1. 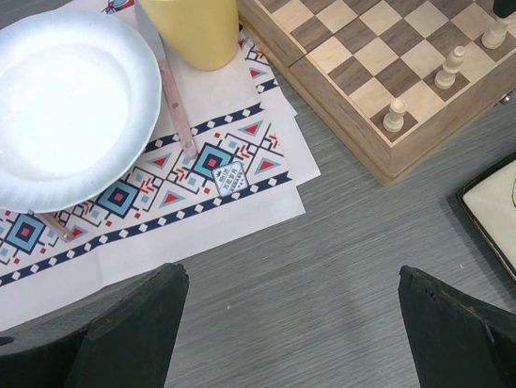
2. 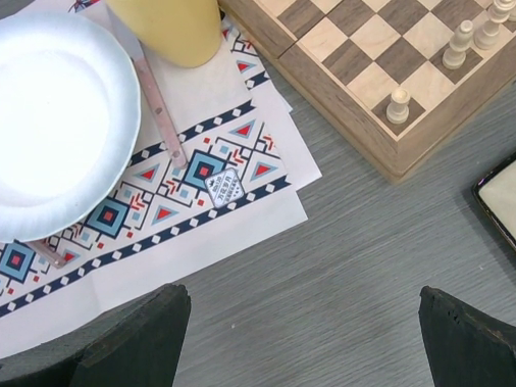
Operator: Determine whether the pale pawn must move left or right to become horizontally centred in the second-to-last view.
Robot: left
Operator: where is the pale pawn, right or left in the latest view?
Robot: right
